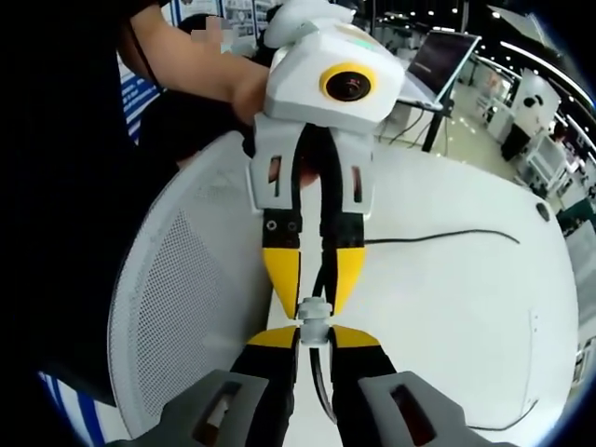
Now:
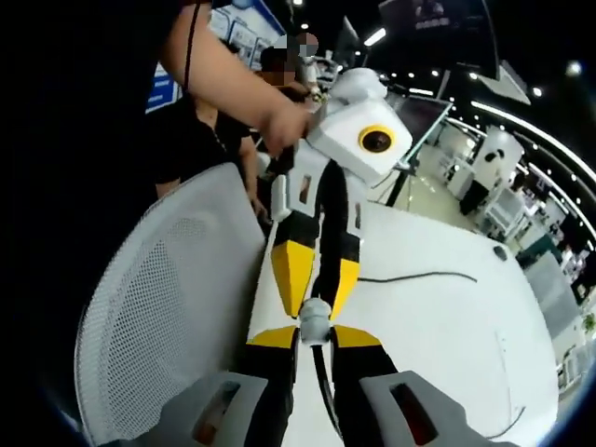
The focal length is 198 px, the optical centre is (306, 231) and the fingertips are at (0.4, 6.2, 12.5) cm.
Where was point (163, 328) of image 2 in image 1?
[191, 305]
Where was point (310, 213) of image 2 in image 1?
[286, 205]
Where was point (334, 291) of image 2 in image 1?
[334, 286]
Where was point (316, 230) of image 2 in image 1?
[298, 222]
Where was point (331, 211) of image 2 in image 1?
[327, 179]
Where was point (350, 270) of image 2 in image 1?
[351, 259]
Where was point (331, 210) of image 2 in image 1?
[327, 178]
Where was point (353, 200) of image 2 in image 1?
[349, 167]
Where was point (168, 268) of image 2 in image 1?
[188, 245]
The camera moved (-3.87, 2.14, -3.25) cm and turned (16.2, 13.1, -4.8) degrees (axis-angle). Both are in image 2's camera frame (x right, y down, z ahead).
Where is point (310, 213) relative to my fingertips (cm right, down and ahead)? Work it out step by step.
Same point in image 1: (286, 205)
Lens distortion: small
Without the rotation = (286, 205) rotated by (-16.2, -13.1, 4.8) degrees = (238, 258)
Shift in x = 238 - 310 = -72 px
Pixels from centre = 238 - 306 = -68 px
Depth = (focal length * move right - pixels from centre * move ahead) / shift = (198 * (-3.87) - (-68) * (-3.25)) / (-72) = (-766.26 - 221) / (-72) = -987.26 / (-72) = 13.7 cm
Right of the camera = (x - centre x) * depth / focal length = (310 - 306) * 13.7 / 198 = 0.3 cm
Down from the camera = (y - centre y) * depth / focal length = (213 - 231) * 13.7 / 198 = -1.2 cm
Offset = (right, down, depth) - fingertips = (0.3, -1.2, 13.7) - (0.4, 6.2, 12.5) = (-0.1, -7.4, 1.2) cm
Between the fingers? no
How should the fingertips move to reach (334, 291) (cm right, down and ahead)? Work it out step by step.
Same point in image 1: (334, 286)
Lens distortion: small
Without the rotation = (334, 286) rotated by (-16.2, -13.1, 4.8) degrees = (281, 354)
Shift in y = 354 - 291 = 63 px
Pixels from centre = 354 - 231 = 123 px
Depth = (focal length * move down - pixels from centre * move ahead) / shift = (198 * 2.14 - 123 * (-3.25)) / 63 = (423.72 - (-399.75)) / 63 = 823.47 / 63 = 13.1 cm
Right of the camera = (x - centre x) * depth / focal length = (334 - 306) * 13.1 / 198 = 1.9 cm
Down from the camera = (y - centre y) * depth / focal length = (291 - 231) * 13.1 / 198 = 4.0 cm
Offset = (right, down, depth) - fingertips = (1.9, 4.0, 13.1) - (0.4, 6.2, 12.5) = (1.5, -2.2, 0.6) cm
Between the fingers? no
